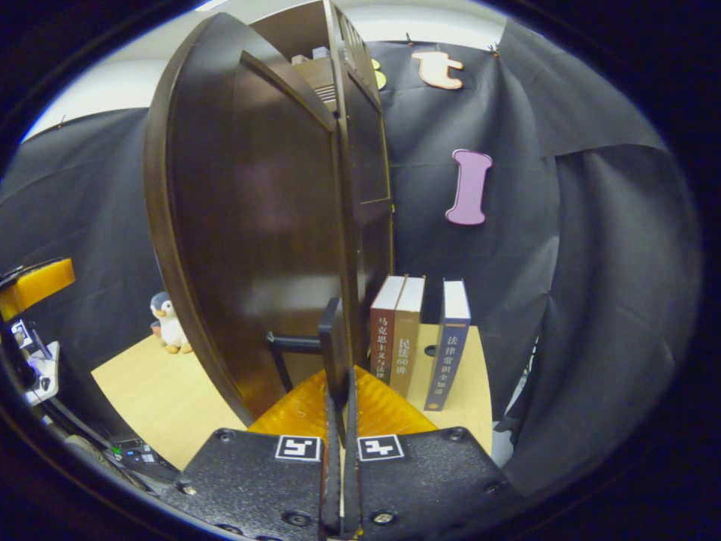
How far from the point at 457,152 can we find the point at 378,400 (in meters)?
0.853

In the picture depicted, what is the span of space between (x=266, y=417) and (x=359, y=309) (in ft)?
0.959

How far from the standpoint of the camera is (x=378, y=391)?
0.360 ft

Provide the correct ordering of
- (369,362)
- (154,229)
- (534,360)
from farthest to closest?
(534,360)
(369,362)
(154,229)

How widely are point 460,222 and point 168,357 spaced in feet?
3.841

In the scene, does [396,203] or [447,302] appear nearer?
[447,302]

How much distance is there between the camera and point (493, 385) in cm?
90.8

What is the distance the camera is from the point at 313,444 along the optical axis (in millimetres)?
59

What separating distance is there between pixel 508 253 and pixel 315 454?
3.044 feet

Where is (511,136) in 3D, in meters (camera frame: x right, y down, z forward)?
(0.568, -0.559, 0.618)

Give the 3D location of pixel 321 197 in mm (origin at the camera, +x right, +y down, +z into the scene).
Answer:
(-40, -88, 239)

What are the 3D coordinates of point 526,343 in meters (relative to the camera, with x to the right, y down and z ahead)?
(0.708, 0.339, 0.793)

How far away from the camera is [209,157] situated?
8.1 centimetres

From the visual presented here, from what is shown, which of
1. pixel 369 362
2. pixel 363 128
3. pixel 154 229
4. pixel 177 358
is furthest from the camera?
pixel 177 358

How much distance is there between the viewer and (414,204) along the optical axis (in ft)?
2.653

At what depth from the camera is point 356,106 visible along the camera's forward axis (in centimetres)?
31.5

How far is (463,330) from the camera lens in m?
0.326

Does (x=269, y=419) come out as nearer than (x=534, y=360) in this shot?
Yes

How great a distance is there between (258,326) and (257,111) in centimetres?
15.5

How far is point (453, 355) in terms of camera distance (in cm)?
35.0

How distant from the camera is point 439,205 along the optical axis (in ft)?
2.580

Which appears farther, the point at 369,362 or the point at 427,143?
the point at 427,143

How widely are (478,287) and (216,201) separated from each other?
926 millimetres
